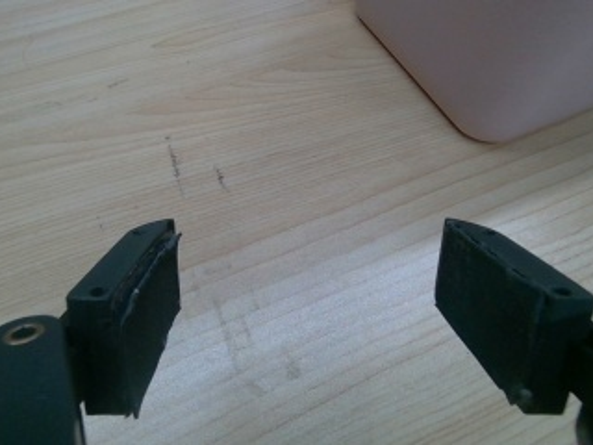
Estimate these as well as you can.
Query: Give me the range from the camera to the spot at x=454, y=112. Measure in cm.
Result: 21.9 cm.
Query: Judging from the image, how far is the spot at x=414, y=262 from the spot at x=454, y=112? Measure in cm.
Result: 8.8 cm.
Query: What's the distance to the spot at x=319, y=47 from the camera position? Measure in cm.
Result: 25.7 cm.
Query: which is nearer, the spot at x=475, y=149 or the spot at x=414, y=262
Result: The spot at x=414, y=262.
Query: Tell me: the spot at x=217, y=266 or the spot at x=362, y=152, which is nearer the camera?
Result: The spot at x=217, y=266.
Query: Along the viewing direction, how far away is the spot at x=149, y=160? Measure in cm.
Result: 21.1 cm.
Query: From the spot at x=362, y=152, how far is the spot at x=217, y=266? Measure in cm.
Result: 9.7 cm.
